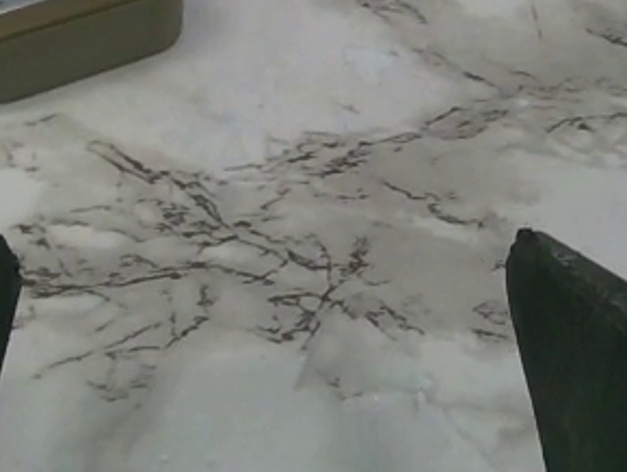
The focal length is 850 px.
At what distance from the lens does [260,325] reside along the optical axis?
210mm

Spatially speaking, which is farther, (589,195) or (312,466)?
(589,195)

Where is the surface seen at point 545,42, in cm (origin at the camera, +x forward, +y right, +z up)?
(26.7, 7.4, 6.2)

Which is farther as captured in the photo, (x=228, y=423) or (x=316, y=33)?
(x=316, y=33)

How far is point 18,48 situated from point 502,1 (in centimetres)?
15.3

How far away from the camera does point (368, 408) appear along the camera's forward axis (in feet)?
0.675

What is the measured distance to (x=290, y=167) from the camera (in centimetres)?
23.1

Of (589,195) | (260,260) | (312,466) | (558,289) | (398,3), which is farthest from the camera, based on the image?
(398,3)

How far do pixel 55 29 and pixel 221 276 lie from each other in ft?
0.254

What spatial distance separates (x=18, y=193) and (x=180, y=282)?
0.048 m

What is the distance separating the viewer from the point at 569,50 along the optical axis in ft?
0.878

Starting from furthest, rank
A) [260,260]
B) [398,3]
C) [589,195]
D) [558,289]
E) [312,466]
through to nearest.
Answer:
[398,3] → [589,195] → [260,260] → [312,466] → [558,289]

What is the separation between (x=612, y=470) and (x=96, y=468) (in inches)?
4.73

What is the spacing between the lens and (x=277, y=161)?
23.1cm

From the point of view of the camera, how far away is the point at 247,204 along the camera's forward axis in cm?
22.4

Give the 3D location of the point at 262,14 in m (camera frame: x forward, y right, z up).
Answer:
(0.254, -0.016, 0.068)

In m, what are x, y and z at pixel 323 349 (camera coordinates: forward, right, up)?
(0.210, 0.002, -0.027)

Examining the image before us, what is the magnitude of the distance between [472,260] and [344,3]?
91 mm

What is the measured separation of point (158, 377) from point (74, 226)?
0.044 meters

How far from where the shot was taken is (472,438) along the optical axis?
0.207 metres

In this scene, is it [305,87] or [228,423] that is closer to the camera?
[228,423]

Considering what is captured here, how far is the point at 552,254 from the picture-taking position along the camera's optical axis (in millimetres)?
129

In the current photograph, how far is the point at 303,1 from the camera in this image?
0.848 ft
